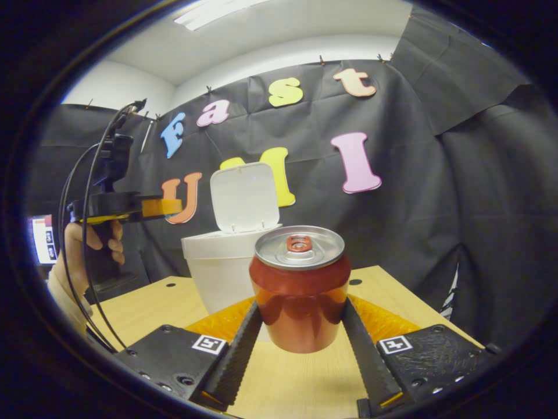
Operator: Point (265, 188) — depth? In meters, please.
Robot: I'd say 0.503 m.
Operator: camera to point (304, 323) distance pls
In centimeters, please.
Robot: It's about 9.3 cm away.
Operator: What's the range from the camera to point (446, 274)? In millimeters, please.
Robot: Maybe 526 mm.
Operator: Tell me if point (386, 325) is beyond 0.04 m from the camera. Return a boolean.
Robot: True
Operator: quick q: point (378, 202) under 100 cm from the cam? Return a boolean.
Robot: True
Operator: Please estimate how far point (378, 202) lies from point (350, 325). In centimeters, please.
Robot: Looks like 69.5 cm.
